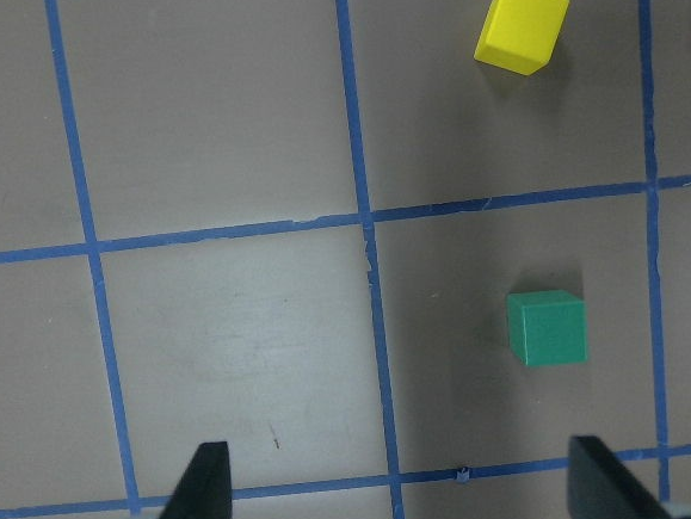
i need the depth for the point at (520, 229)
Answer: approximately 46.7 centimeters
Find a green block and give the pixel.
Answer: (548, 328)
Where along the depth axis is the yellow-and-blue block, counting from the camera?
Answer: I don't see a yellow-and-blue block.
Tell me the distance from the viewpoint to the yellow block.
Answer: approximately 39.8 centimeters
